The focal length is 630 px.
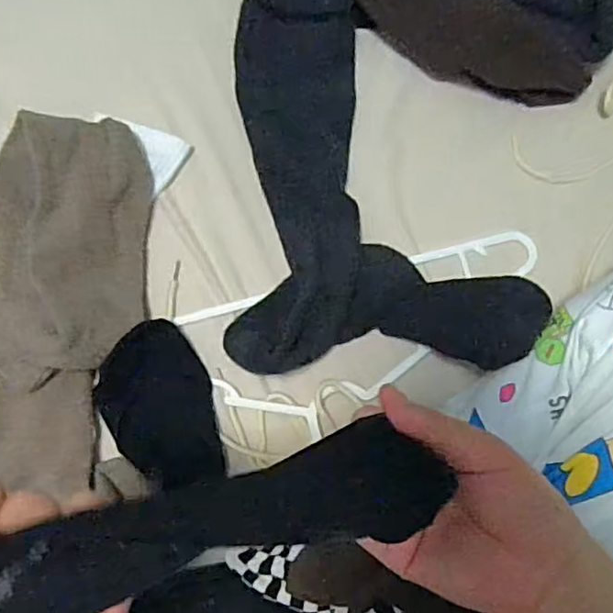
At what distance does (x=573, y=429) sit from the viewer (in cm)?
41.1

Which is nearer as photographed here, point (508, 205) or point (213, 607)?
point (213, 607)

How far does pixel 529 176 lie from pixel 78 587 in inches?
19.57

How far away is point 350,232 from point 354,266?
0.03 meters

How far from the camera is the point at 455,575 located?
28.7cm

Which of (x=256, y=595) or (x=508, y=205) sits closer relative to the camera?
(x=256, y=595)

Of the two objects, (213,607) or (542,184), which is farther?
(542,184)

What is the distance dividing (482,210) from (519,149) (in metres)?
0.07

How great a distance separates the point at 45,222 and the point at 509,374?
35.6 cm

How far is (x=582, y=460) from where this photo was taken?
39.8 cm

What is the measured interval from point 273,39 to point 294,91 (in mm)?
50

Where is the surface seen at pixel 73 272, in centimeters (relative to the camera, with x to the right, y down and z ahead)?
(-17.1, -2.2, 47.3)

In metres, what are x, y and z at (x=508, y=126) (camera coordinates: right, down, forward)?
(0.178, -0.154, 0.568)

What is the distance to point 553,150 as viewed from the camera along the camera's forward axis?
1.854ft

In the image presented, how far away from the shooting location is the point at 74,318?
0.45 meters

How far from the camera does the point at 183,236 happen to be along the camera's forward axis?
0.53 m

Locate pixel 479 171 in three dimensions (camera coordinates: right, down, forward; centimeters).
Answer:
(15.2, -11.4, 56.3)

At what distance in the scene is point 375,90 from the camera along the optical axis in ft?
1.87

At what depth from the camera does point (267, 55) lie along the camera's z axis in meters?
0.55

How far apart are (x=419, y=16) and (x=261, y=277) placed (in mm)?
261

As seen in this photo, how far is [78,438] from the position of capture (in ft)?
1.54
